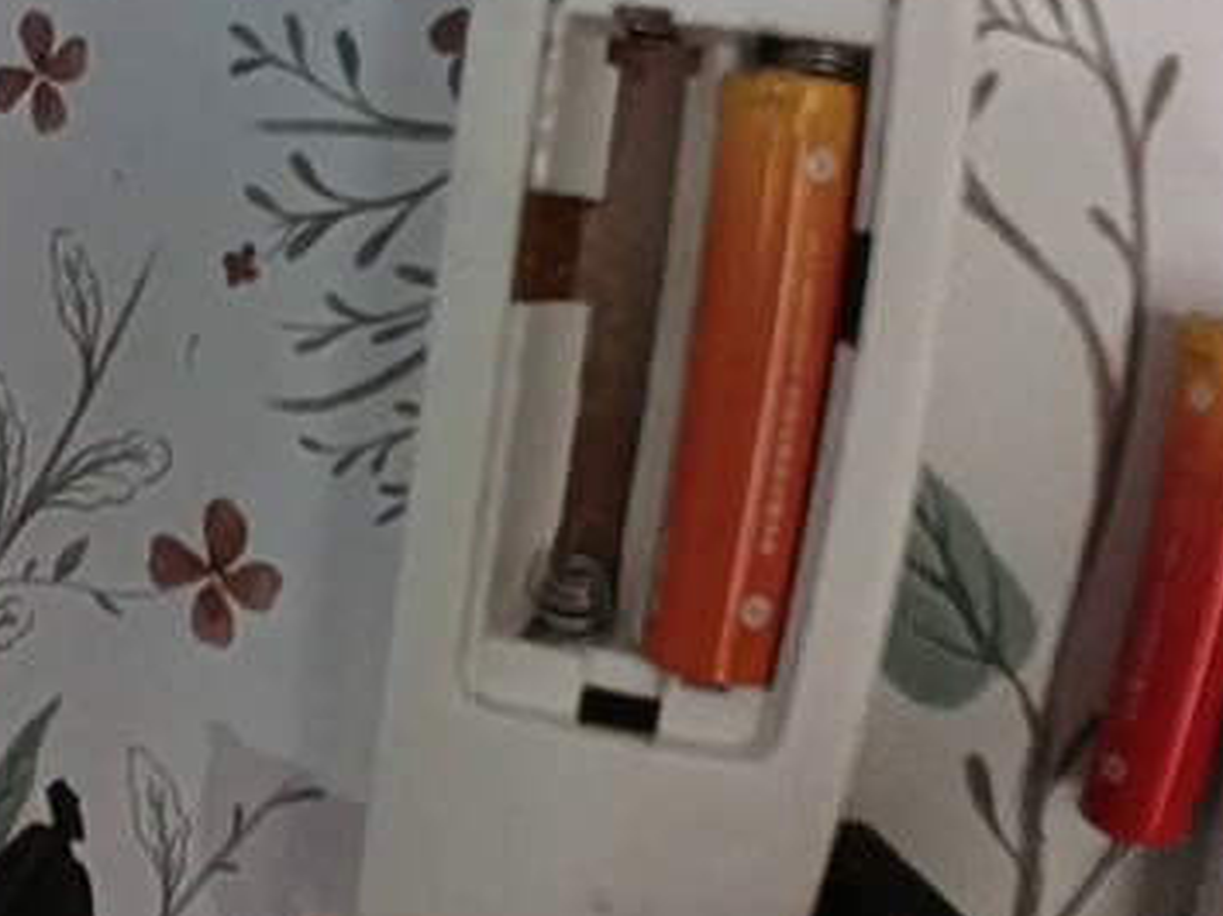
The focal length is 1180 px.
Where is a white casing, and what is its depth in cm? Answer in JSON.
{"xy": [590, 900], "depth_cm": 8.2}
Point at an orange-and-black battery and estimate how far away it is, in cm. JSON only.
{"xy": [787, 118], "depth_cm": 7.7}
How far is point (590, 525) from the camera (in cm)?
8.9
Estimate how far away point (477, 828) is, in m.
0.084
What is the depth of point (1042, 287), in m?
0.088
